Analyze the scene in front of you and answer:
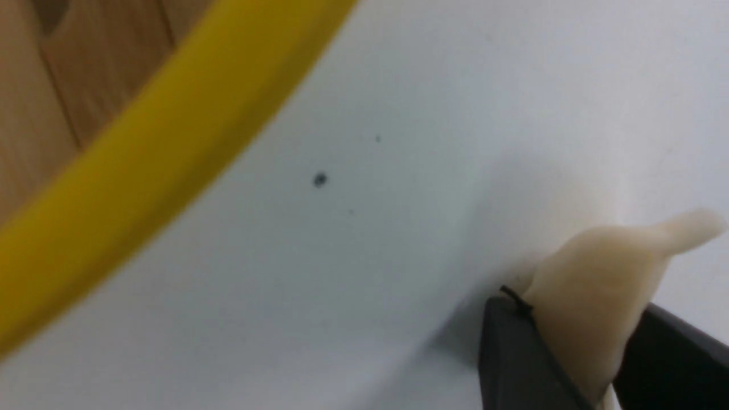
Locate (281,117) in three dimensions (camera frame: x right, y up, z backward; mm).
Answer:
(-16, 18, -97)

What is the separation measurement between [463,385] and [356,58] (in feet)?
0.273

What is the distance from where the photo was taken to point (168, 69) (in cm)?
9.2

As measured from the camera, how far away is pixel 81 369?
0.337ft

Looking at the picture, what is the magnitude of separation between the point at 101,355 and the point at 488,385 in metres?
0.077

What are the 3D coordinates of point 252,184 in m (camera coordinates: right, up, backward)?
(-0.022, 0.005, -0.100)

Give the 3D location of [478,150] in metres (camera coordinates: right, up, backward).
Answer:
(0.024, 0.013, -0.110)

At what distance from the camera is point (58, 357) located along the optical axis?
0.101 m

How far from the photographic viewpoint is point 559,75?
0.360 feet

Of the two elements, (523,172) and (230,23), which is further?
(523,172)

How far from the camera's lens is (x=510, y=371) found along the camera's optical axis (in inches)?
3.49

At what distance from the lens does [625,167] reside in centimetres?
12.1

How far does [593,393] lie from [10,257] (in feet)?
0.384

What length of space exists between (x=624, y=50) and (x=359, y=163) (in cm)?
6.3

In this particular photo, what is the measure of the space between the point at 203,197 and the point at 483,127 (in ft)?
0.192

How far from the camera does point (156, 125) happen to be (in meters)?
0.094

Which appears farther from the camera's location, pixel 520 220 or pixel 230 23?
pixel 520 220

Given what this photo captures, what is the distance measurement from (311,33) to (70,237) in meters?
0.058

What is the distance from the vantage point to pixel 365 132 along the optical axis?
0.102 metres

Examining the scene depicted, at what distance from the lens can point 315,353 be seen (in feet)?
0.378
